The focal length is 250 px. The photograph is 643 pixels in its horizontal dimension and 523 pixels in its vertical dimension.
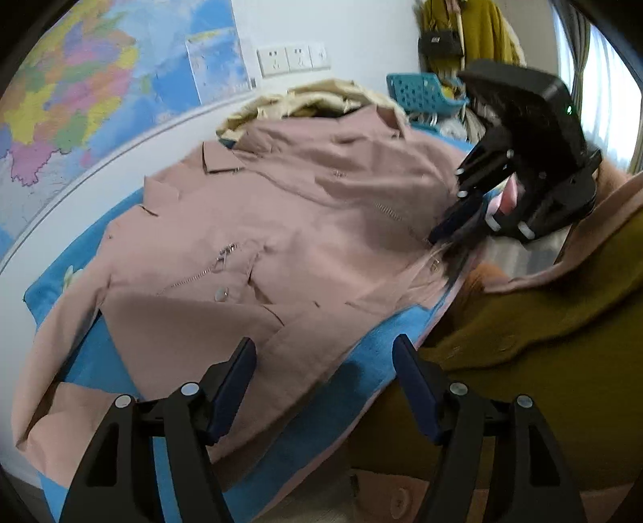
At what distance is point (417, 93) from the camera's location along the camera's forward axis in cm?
71.7

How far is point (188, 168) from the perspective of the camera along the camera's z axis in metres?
0.46

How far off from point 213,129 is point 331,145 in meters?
0.30

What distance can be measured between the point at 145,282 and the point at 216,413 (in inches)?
8.77

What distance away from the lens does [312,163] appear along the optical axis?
1.249 feet

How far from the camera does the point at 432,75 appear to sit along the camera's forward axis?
0.63 meters

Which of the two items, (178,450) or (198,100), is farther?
(198,100)

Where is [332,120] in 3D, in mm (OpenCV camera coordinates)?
(25, -316, 488)

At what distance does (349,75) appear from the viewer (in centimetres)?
65.2

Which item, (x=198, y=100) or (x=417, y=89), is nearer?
(x=198, y=100)

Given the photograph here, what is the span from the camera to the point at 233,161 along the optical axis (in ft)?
1.44

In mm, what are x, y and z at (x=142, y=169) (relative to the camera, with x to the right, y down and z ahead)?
(-390, -208, 407)

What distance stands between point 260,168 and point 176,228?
18.0cm

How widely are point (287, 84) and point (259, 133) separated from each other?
9.89 inches

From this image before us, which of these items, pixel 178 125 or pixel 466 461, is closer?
pixel 466 461

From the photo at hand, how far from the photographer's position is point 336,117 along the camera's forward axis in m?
0.50

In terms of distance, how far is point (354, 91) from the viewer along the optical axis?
1.568 ft
